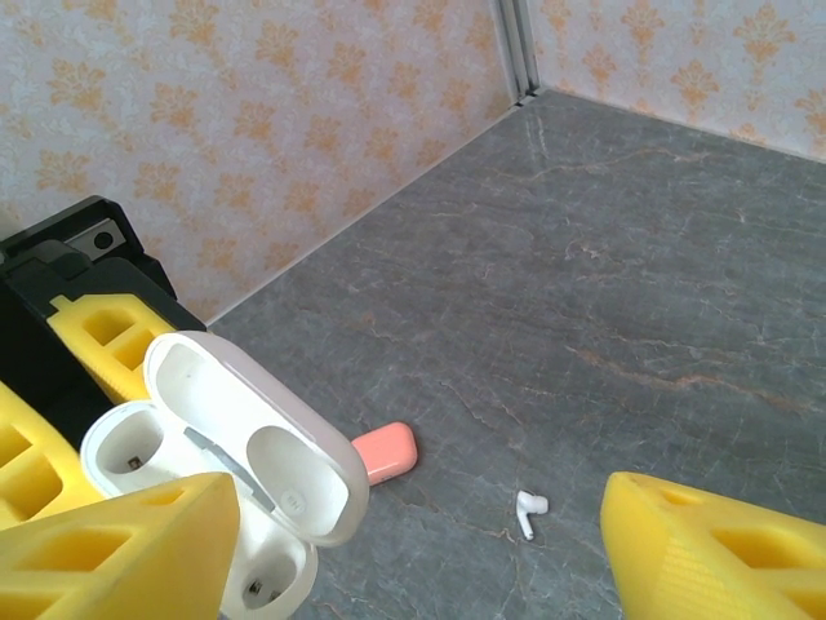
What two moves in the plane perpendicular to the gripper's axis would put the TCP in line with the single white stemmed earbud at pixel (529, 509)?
Right 7.9cm; down 21.6cm.

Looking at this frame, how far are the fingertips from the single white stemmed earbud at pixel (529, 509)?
Approx. 29.9cm.

